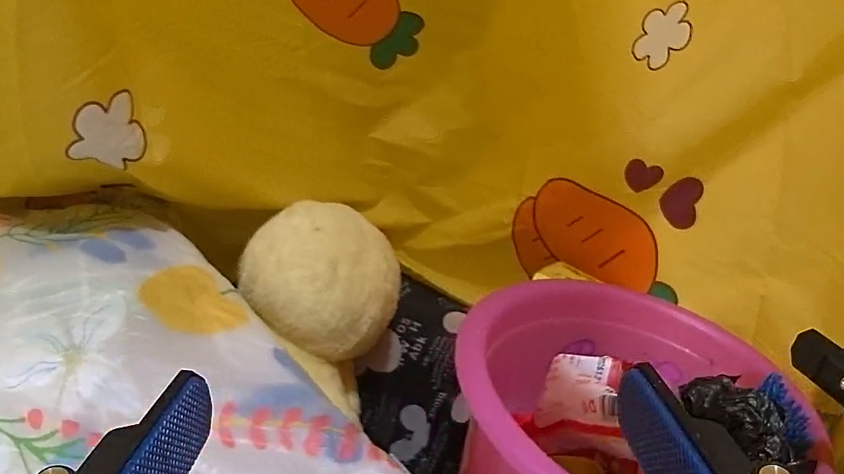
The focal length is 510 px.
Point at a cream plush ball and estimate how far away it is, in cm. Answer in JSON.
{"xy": [321, 277], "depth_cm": 39.0}
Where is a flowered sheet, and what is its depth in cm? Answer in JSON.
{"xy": [12, 337], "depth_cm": 23.6}
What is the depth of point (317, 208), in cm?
42.7
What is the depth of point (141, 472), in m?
0.077
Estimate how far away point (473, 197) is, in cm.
57.1
